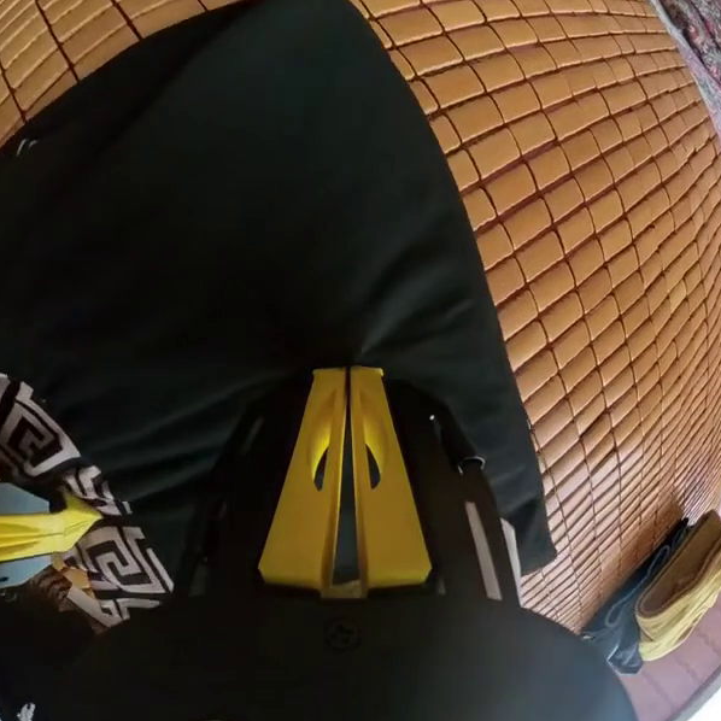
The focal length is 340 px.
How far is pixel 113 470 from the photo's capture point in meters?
0.146

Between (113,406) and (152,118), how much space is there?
140 mm

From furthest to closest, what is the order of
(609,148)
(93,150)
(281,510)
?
(609,148) > (93,150) > (281,510)

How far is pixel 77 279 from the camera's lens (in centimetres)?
12.3

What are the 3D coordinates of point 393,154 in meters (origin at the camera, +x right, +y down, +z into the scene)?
(0.017, -0.100, 0.147)

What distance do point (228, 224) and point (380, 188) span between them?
0.073 m

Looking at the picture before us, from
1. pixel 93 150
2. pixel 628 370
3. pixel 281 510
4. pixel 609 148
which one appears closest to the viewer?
pixel 281 510

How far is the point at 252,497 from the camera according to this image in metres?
0.070

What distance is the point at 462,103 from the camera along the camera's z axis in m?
0.155

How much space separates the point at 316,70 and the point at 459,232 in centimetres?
10.9

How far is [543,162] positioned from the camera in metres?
0.175

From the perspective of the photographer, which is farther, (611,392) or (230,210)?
(611,392)

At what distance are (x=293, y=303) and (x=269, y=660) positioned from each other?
0.136 metres

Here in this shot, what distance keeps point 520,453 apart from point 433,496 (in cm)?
17.2

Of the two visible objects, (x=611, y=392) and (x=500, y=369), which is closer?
(x=500, y=369)

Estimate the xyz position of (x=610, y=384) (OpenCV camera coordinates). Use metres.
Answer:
(0.203, 0.018, 0.231)

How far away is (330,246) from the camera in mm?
150

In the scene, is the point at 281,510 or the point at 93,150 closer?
the point at 281,510

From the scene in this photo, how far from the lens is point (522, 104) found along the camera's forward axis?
16.2 cm

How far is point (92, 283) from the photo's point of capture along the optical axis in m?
0.126

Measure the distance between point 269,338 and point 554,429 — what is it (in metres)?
0.207

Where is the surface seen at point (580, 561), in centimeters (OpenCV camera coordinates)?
(24.6, 21.9, 28.9)

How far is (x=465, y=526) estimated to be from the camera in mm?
66
